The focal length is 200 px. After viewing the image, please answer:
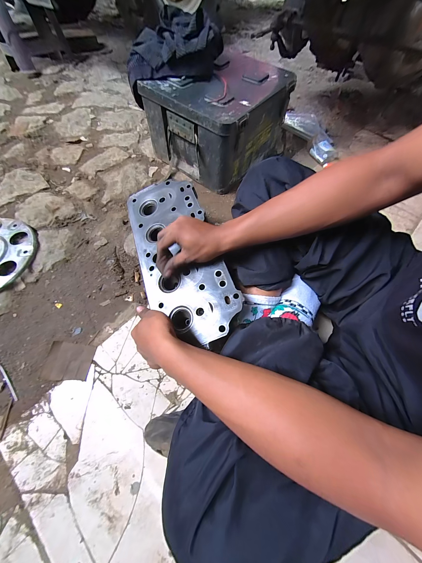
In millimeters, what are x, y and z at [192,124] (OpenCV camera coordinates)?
(-54, -454, 587)

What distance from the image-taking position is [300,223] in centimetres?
32.2

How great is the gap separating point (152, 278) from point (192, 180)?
50.6 centimetres

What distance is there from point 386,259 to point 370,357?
0.172 meters

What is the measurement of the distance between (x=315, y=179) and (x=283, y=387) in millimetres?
289

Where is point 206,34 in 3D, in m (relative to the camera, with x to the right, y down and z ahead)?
(-0.011, -0.663, 0.545)

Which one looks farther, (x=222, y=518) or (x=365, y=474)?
(x=222, y=518)

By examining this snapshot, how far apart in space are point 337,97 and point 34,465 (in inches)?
70.71

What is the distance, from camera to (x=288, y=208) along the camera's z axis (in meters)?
0.317

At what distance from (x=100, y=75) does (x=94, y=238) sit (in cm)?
114.0

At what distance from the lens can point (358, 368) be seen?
0.316 m

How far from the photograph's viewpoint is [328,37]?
2.165ft

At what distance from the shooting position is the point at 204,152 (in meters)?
0.629

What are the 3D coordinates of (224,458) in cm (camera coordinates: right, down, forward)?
(1.4, 18.4, 21.1)

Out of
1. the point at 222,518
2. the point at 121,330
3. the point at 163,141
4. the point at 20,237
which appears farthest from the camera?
the point at 163,141

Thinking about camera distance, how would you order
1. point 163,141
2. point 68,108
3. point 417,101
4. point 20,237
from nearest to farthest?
point 20,237, point 163,141, point 68,108, point 417,101

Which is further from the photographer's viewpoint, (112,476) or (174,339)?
(112,476)

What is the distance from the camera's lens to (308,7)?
0.554 metres

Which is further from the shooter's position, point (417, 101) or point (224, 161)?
point (417, 101)

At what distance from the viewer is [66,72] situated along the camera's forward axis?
1118mm

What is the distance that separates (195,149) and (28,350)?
0.722 meters

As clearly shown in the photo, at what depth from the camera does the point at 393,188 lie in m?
0.268

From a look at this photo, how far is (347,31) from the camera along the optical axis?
661 mm
